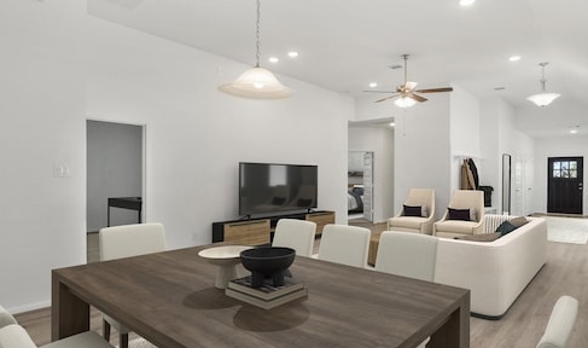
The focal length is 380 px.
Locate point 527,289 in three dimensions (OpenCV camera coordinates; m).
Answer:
(2.51, 1.24, 4.01)

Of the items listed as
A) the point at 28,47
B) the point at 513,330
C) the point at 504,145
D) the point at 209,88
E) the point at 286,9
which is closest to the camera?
the point at 513,330

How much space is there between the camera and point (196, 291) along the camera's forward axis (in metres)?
1.67

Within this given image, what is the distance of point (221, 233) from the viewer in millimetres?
5557

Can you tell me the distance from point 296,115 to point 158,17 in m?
3.15

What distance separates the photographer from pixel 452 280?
3.31 m

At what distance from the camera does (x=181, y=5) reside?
13.8 feet

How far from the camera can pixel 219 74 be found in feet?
19.2

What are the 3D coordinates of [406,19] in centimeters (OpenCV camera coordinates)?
(128, -175, 438)

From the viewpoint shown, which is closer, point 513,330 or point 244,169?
point 513,330

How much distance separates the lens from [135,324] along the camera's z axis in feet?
4.51

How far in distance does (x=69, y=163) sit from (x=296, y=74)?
413 centimetres

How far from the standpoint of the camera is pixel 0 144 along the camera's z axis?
3.35 metres

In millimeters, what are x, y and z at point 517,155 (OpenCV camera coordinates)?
(6162, -517, 10370)

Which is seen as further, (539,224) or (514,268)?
(539,224)

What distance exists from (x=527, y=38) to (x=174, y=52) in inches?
182

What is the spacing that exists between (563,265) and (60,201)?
20.1 ft

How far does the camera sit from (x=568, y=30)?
13.3ft

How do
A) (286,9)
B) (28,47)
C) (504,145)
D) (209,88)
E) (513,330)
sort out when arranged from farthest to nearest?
(504,145) → (209,88) → (286,9) → (28,47) → (513,330)

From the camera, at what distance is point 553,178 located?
1219 centimetres

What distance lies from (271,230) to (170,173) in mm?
1810

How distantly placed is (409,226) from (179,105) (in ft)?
13.9

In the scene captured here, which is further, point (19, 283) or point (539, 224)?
point (539, 224)
